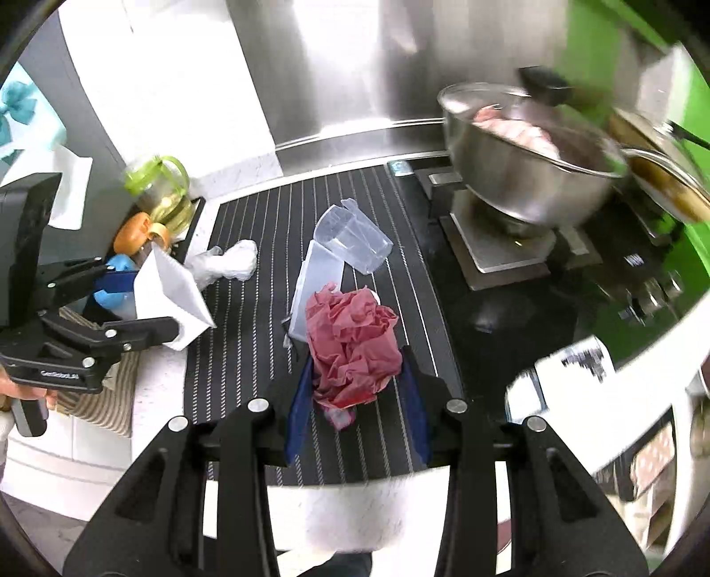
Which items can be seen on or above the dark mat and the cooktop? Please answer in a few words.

Crumpled reddish item, clear plastic pieces, lidded pot, pan

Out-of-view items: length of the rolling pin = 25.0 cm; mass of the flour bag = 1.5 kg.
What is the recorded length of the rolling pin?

The recorded length of the rolling pin is 25.0 cm.

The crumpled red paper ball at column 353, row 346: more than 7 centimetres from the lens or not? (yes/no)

yes

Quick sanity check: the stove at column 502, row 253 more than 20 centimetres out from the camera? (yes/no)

yes

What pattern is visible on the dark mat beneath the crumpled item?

The dark mat has a pattern of thin, light-coloured parallel stripes.

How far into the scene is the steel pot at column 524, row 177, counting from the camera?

About 19 centimetres from the camera.

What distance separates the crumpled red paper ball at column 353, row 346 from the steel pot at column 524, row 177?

About 20 centimetres apart.

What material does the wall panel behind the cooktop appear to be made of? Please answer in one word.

Metal

